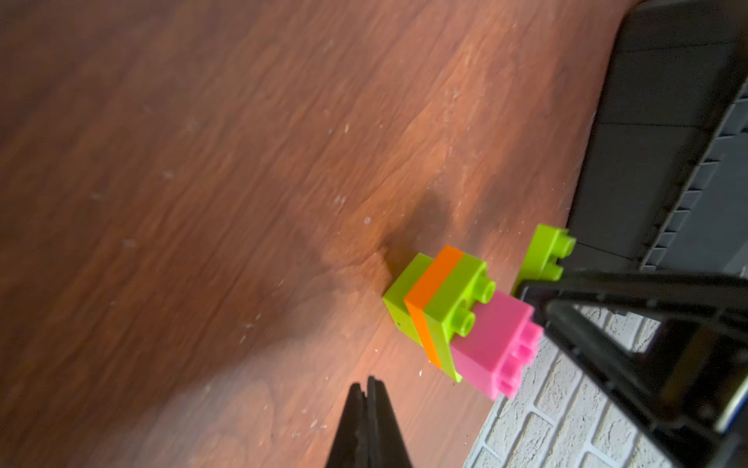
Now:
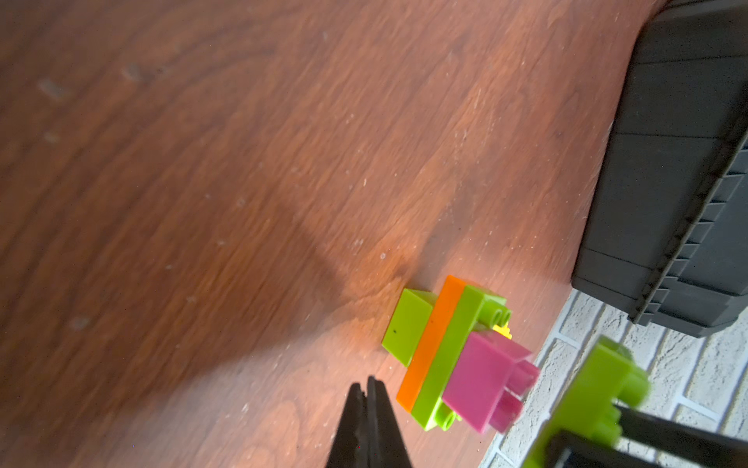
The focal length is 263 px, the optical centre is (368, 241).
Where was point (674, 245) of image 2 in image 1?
[653, 234]
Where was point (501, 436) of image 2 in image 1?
[488, 429]
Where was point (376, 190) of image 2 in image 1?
[360, 141]
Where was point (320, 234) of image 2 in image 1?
[295, 184]
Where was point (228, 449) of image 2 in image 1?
[185, 436]
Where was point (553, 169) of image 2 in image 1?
[541, 151]
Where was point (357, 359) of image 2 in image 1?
[339, 338]
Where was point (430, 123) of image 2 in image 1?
[419, 73]
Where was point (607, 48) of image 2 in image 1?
[593, 29]
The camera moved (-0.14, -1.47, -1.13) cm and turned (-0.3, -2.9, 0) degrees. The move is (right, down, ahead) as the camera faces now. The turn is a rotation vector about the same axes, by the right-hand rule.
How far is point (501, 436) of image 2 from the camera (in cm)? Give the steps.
Same point in image 1: (488, 429)
Lens distortion: small, but non-square pixels can throw off triangulation
Depth by eye ~ 55.8 cm
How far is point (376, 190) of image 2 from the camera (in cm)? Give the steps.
Same point in image 1: (360, 141)
Lens distortion: small
Without the rotation = (360, 141) rotated by (0.3, 2.9, 0) degrees = (373, 139)
Disparity in y = 139 - 190 = -51 px
Pixels from centre = 139 - 241 = -102 px
Depth = (focal length * move down - pixels from centre * move ahead) / disparity = (263 * (-1.47) - (-102) * (-1.13)) / (-51) = (-386.61 - 115.26) / (-51) = -501.87 / (-51) = 9.8 cm
